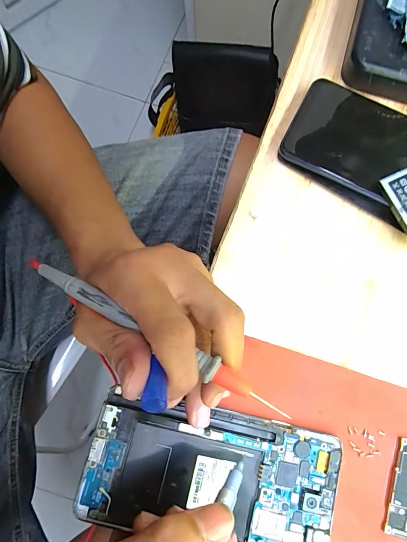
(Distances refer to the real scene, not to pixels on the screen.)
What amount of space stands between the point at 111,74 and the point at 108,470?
1.626 m

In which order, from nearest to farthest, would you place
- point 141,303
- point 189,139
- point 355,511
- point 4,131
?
point 141,303 → point 355,511 → point 4,131 → point 189,139

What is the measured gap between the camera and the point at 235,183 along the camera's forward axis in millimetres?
343

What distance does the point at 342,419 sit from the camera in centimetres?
18.2

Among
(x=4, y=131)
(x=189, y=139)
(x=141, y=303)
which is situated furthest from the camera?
(x=189, y=139)

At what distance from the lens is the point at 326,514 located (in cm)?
16.2

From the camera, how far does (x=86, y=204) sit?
250 millimetres

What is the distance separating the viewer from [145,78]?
1.550m

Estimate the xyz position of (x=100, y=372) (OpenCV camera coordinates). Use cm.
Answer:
(-29.5, 30.5, 91.8)

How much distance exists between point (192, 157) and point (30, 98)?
146mm

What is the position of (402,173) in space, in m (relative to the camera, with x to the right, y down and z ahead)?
(0.140, -0.066, 0.216)

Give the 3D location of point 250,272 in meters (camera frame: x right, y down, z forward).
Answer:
(0.037, 0.003, 0.235)

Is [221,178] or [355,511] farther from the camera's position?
[221,178]

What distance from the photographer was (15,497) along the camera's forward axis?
0.369 metres

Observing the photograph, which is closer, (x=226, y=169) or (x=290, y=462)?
(x=290, y=462)

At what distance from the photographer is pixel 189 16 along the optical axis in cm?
93.3

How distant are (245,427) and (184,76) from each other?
913mm

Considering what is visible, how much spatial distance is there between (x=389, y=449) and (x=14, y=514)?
425 millimetres

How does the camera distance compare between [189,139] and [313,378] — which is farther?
[189,139]

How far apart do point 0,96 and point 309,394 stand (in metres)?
0.320

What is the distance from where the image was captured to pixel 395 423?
0.178 m

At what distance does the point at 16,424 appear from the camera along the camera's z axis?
39.7cm

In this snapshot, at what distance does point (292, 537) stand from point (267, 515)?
1.9 centimetres
